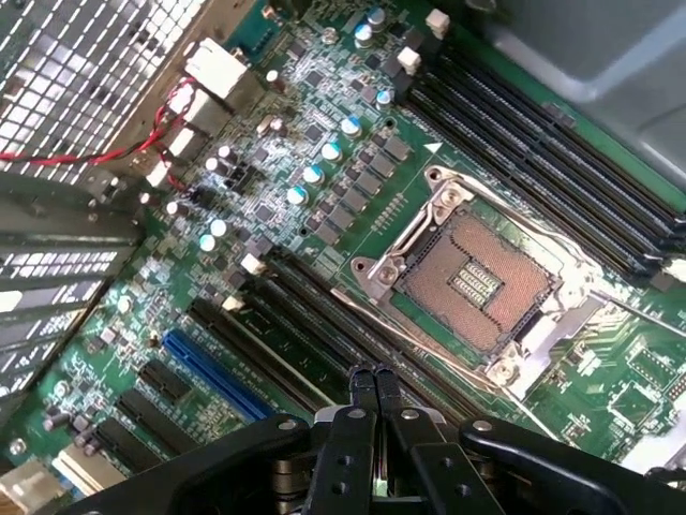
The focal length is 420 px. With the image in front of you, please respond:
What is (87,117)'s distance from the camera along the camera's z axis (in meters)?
0.16

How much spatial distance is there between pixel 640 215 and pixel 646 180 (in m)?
0.02

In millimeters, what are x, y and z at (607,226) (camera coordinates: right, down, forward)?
(119, -16, 188)

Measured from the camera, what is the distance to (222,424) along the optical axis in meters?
0.21

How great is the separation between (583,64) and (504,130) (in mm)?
39

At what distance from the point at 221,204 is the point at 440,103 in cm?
11.6

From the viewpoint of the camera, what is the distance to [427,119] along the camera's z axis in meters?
0.19

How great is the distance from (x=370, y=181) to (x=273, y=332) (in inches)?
3.24

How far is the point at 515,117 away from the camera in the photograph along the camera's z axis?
0.19 metres

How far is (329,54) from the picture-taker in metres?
0.20

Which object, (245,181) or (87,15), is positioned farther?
(245,181)

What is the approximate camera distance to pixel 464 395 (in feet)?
0.66

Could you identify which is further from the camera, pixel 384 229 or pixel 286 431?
pixel 384 229

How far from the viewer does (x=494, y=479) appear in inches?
3.82

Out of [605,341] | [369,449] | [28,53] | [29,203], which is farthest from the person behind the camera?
[605,341]

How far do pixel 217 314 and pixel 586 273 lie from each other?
0.578 feet

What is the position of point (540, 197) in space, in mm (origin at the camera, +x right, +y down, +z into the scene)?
(90, -29, 190)

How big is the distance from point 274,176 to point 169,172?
0.05 meters

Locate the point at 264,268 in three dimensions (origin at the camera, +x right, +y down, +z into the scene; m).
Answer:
(-0.036, 0.003, 0.196)

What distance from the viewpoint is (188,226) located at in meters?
0.21

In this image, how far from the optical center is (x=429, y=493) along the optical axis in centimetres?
7.5

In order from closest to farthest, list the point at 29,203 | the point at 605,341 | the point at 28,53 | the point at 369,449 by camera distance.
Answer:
the point at 369,449 < the point at 28,53 < the point at 29,203 < the point at 605,341
